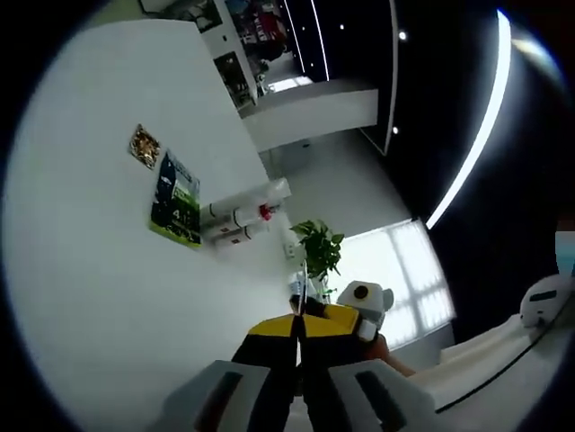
Input: What is the depth separation between the potted plant seen at (316, 247) and the spot at pixel (346, 127), the farther of the two?
1: 13.5 feet 2: 8.3 feet 3: 22.0 feet 4: 5.1 feet
Output: 4
Input: Let me check the distance from the spot at pixel (438, 218) to the potted plant seen at (316, 247).
1: 6.1 feet 2: 22.4 feet 3: 11.7 feet 4: 3.2 feet
Output: 1
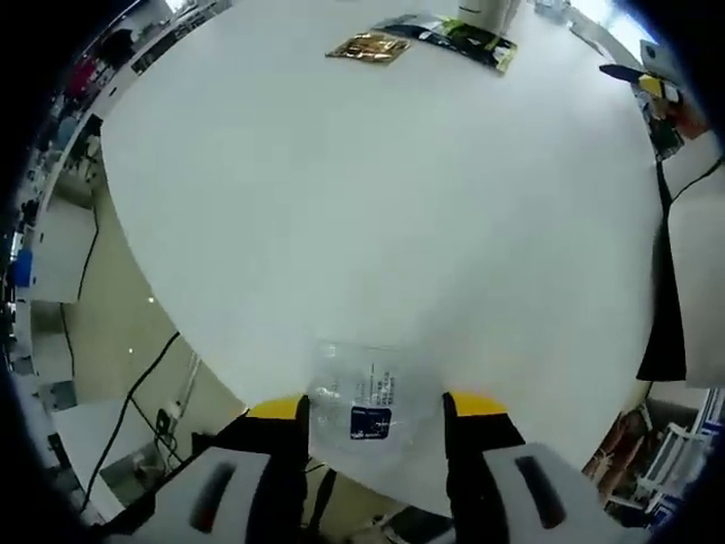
Input: Let me check the distance from the spot at pixel (486, 205) to the white counter seen at (374, 194).
1: 0.5 feet 2: 0.2 feet
Output: 2
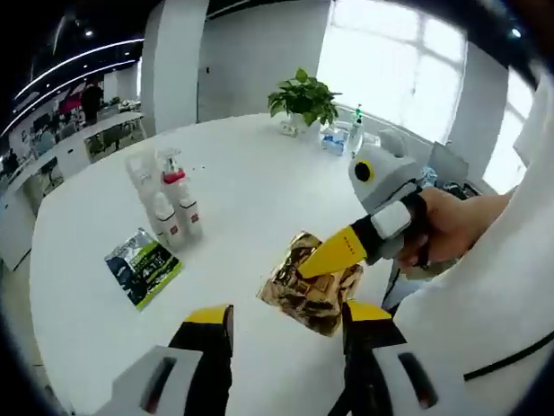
Input: Let me check the distance from the bottles seen at (169, 226) to the gold foil pouch seen at (312, 283).
1: 0.8 feet 2: 0.5 feet 3: 1.4 feet 4: 2.4 feet
Output: 1
